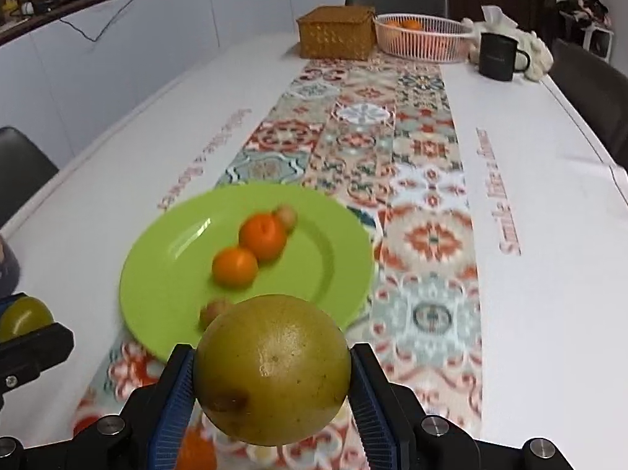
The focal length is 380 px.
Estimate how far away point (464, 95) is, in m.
0.591
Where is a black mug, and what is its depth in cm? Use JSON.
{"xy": [498, 51], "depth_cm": 61.2}
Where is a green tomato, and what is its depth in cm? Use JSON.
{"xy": [26, 314], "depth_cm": 13.8}
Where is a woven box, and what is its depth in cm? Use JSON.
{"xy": [333, 32], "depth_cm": 73.1}
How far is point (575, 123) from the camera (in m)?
0.510
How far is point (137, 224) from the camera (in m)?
0.408
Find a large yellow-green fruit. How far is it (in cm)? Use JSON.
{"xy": [271, 364], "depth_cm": 9.3}
